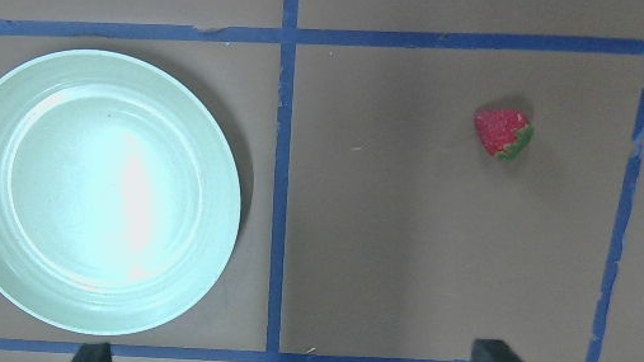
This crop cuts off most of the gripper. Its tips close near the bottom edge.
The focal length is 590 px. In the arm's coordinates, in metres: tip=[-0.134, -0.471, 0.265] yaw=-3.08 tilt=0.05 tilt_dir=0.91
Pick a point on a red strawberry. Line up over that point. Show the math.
Red strawberry: at (504, 128)
Going straight down, the gripper lands at: (284, 175)
Gap right in the image ≈ 0.137 m
Gap up in the image ≈ 0.034 m
Image right, in the arm's axes = (cos(yaw), sin(yaw)) = (cos(-3.08), sin(-3.08)) = (-0.998, -0.062)
Image up, in the arm's axes = (-sin(yaw), cos(yaw)) = (0.062, -0.998)
Move = gap right * image right + gap up * image up = 0.137 * (-0.998, -0.062) + 0.034 * (0.062, -0.998) = (-0.135, -0.042) m
Target = tip + move = (-0.134, -0.471) + (-0.135, -0.042) = (-0.269, -0.513) m
Distance to move = sqrt((-0.135)^2 + (-0.042)^2) = 0.141 m
Lined up before moving (within 0.02 m)? 0.141 >= 0.02, so no
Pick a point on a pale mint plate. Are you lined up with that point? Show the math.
Pale mint plate: at (98, 192)
Going straight down, the gripper lands at: (284, 175)
Gap right in the image ≈ -0.131 m
Gap up in the image ≈ -0.010 m
Image right, in the arm's axes = (cos(yaw), sin(yaw)) = (cos(-3.08), sin(-3.08)) = (-0.998, -0.062)
Image up, in the arm's axes = (-sin(yaw), cos(yaw)) = (0.062, -0.998)
Move = gap right * image right + gap up * image up = -0.131 * (-0.998, -0.062) + (-0.010) * (0.062, -0.998) = (0.130, 0.018) m
Target = tip + move = (-0.134, -0.471) + (0.130, 0.018) = (-0.004, -0.453) m
Distance to move = sqrt(0.130^2 + 0.018^2) = 0.131 m
Lined up (within 0.02 m)? 0.131 >= 0.02, so no
